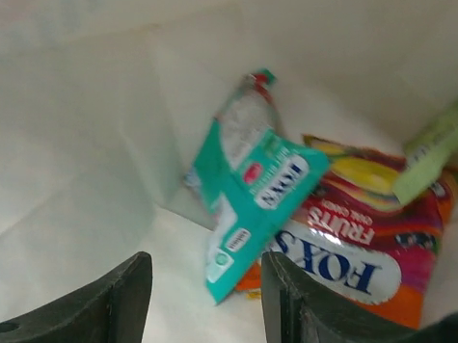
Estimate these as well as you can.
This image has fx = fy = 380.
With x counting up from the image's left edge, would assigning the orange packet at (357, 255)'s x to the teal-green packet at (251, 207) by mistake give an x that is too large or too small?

too large

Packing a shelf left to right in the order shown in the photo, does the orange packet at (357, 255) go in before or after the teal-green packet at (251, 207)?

after

